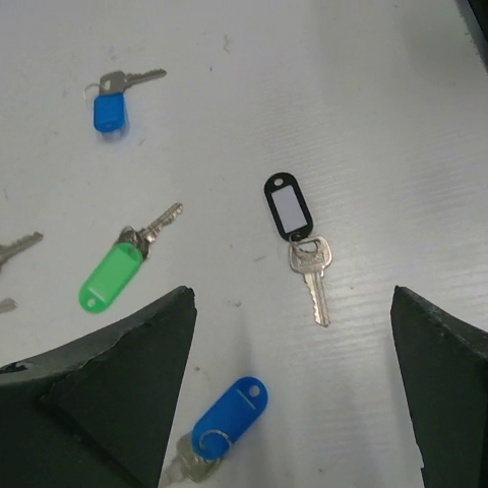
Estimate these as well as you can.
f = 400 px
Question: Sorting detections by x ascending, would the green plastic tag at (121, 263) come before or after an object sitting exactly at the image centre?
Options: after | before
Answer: before

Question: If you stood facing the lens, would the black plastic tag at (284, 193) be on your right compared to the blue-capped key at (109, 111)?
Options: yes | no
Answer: no

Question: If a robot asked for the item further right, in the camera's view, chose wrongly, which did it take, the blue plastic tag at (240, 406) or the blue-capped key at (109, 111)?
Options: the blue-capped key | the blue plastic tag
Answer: the blue-capped key

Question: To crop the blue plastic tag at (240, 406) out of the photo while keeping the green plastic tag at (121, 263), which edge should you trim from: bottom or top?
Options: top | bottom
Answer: bottom

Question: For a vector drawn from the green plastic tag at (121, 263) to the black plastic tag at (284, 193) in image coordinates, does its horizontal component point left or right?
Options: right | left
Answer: right

